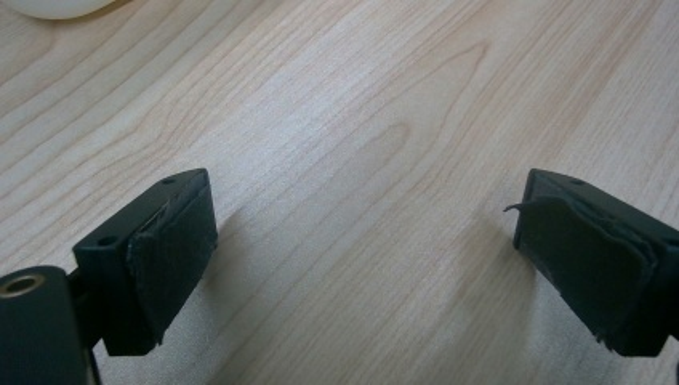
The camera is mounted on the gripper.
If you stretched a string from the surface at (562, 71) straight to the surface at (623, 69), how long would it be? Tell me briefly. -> 0.9 inches or so.
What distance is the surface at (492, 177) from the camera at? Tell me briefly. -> 4.2 inches or so.
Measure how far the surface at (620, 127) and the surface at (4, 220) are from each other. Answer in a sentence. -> They're about 7.7 inches apart.
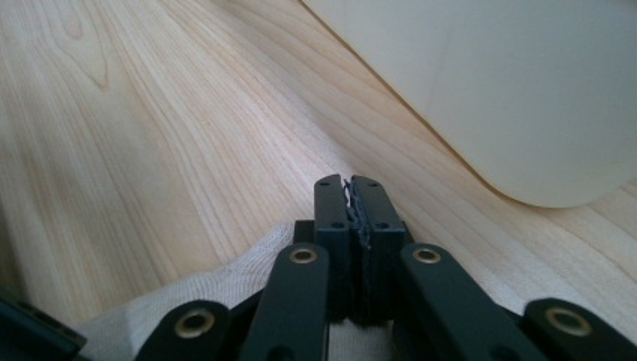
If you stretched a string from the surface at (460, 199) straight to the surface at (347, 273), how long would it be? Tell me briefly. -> 2.5 inches or so.
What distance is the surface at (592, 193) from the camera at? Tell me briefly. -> 3.8 inches or so.
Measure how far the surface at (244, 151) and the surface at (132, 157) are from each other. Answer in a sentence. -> They're about 1.8 inches apart.
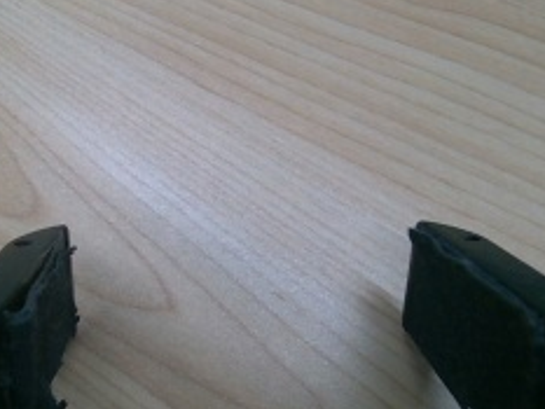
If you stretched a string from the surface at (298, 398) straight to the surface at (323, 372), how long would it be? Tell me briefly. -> 0.3 inches or so.
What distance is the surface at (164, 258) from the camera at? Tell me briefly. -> 4.3 inches or so.
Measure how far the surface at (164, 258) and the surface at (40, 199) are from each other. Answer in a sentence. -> They're about 1.3 inches apart.
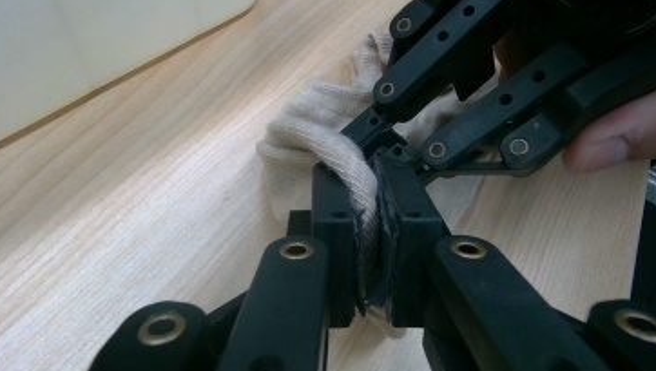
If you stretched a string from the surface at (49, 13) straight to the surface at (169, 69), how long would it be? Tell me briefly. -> 2.2 inches or so.
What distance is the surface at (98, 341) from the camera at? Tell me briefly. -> 4.7 inches or so.
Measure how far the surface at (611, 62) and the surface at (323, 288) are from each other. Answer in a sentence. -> They're about 3.9 inches apart.
